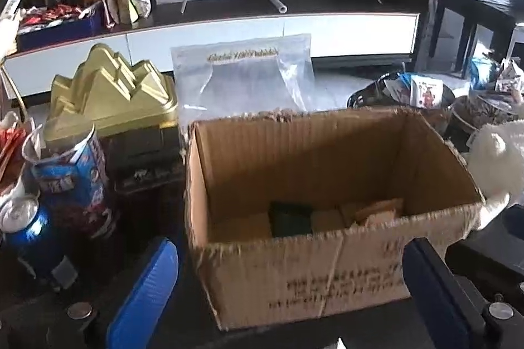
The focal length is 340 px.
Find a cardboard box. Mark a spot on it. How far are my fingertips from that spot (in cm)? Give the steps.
Where the fingertips would meet: pixel (289, 240), depth ≈ 13.1 cm
Cardboard box: pixel (335, 163), depth ≈ 38.1 cm
Forward = object depth - fingertip depth = 38.1 - 13.1 = 25.0 cm
Right of the fingertips ≈ 5.2 cm
Down from the fingertips ≈ -2.1 cm
Distance = √(forward² + right² + down²) = √(25.0² + 5.2² + (-2.1)²) = 25.6 cm
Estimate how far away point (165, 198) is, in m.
0.400
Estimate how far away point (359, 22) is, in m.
1.418
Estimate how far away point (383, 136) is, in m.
0.370
